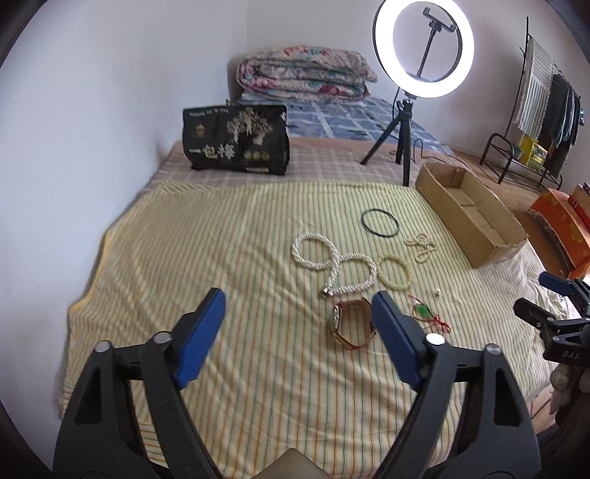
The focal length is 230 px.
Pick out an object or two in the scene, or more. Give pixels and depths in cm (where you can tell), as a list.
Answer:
- tripod (405, 116): 40.9 cm
- yellow striped cloth (221, 257): 30.2 cm
- red-strapped watch (352, 324): 24.7 cm
- folded quilt (302, 75): 97.7 cm
- clothes rack (546, 110)
- green pendant (428, 313): 25.2 cm

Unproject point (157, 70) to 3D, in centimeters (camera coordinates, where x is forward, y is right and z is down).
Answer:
(37.1, -34.1, -39.8)

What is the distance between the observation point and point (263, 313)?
252 millimetres

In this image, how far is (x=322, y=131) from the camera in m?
0.72

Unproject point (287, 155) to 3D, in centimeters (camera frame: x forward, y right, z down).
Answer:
(49.6, -1.9, -17.5)

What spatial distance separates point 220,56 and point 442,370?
116.8cm

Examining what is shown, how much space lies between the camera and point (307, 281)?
285mm

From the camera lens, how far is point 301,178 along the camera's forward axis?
18.14 inches

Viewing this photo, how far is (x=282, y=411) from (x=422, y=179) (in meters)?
0.48

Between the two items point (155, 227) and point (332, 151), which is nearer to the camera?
point (155, 227)

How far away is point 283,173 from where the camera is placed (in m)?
0.47

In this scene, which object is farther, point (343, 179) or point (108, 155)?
point (343, 179)

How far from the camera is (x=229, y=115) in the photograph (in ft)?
1.31

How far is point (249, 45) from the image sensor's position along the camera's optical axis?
1.17 metres

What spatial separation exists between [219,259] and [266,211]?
0.395 ft

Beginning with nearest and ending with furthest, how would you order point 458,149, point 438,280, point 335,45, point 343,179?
point 438,280 → point 343,179 → point 335,45 → point 458,149

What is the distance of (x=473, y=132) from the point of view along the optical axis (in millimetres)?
1526

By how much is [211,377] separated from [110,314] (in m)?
0.17
